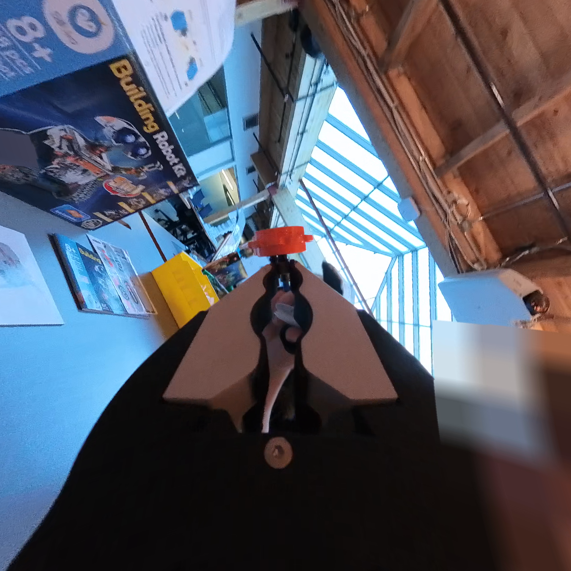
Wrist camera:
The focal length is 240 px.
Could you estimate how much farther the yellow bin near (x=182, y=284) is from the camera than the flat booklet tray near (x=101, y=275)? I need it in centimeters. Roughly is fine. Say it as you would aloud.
twenty-four centimetres
